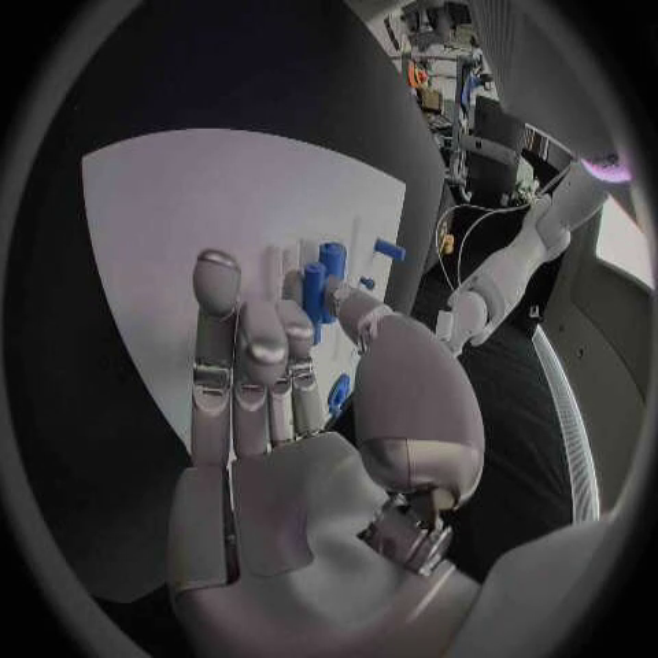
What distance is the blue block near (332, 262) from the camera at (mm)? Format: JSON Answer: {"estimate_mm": 153}
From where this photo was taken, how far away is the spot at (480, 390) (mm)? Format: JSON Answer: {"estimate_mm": 1090}
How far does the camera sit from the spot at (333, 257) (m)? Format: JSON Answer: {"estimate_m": 0.151}
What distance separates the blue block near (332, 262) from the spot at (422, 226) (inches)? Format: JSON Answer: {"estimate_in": 17.6}
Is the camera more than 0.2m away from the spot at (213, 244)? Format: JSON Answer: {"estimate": false}
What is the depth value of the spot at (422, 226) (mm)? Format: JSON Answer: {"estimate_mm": 451}
